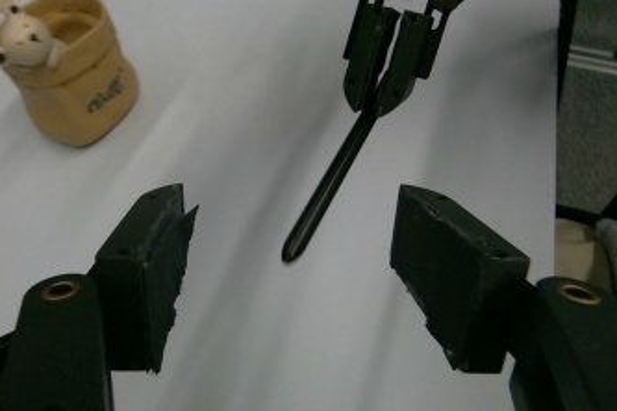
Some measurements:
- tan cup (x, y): (78,82)
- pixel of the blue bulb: no blue bulb visible
